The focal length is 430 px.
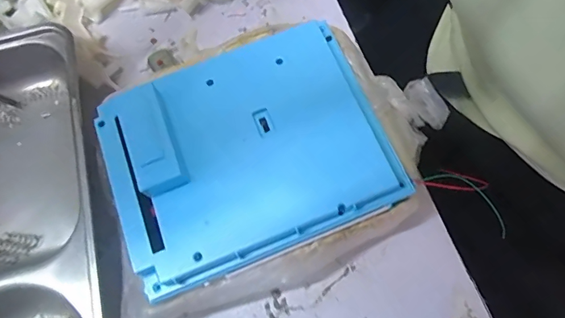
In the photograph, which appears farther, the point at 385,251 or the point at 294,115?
the point at 385,251

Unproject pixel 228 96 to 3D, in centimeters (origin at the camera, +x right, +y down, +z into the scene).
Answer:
(-3.2, -3.7, 26.0)

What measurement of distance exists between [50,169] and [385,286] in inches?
9.70

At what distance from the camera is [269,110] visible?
25.7 centimetres

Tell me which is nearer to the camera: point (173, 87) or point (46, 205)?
point (173, 87)

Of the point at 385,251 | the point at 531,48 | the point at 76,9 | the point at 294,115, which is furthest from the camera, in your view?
the point at 76,9

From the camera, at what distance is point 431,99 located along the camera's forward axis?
26.6 centimetres

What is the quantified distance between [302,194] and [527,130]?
156 millimetres

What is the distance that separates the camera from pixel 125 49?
346 millimetres

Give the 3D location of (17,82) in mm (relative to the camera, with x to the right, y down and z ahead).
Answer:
(-200, -58, 332)

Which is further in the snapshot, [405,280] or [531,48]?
[405,280]

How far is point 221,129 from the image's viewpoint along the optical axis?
25.3 cm

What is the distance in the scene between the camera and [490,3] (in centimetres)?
22.5

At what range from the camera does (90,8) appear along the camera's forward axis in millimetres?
347

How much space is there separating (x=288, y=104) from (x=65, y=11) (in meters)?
0.213

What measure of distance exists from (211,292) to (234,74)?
13.0 cm

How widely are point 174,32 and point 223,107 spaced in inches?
5.01

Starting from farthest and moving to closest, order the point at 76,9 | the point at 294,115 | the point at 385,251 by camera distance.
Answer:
the point at 76,9
the point at 385,251
the point at 294,115

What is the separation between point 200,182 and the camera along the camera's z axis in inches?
9.57

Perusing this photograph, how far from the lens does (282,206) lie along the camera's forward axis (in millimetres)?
238

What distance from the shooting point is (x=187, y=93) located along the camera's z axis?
26.2 cm

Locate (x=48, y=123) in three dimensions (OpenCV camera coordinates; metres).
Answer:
(-0.173, -0.026, 0.325)

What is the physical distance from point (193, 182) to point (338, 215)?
8.3 centimetres
